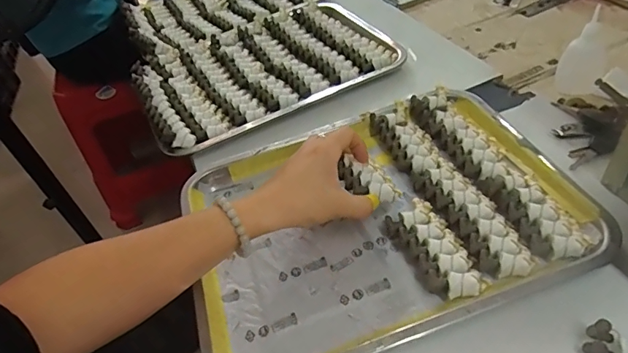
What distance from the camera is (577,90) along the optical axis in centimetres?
52.5

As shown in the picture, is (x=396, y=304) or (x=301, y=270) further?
(x=301, y=270)

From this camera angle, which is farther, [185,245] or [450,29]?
[450,29]

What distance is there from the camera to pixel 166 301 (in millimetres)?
355

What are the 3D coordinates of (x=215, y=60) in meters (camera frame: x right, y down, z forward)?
(-0.151, -0.179, 0.669)

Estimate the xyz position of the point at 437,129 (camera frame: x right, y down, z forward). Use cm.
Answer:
(13.4, -5.1, 48.0)

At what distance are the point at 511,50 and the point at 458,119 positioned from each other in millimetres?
216

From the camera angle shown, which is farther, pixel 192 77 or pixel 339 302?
pixel 192 77

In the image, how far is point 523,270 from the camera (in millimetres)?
352

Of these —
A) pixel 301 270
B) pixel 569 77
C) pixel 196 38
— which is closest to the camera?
pixel 301 270

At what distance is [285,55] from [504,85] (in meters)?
0.302

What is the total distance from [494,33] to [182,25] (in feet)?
1.715

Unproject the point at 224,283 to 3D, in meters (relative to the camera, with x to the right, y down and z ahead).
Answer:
(-0.082, 0.098, 0.400)

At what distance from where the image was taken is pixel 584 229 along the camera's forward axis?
0.375 meters

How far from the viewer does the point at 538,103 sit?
1.700ft

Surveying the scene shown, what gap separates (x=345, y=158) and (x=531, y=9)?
47.0 cm

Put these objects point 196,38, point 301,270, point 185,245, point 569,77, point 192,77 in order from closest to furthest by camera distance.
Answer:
point 185,245
point 301,270
point 569,77
point 192,77
point 196,38

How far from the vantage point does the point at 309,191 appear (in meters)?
0.372

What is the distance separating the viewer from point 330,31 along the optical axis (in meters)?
0.671

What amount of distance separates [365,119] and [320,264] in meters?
0.191

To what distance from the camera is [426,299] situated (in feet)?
1.181

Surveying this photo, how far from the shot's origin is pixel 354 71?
0.588m

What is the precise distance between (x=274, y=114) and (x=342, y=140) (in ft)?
0.582
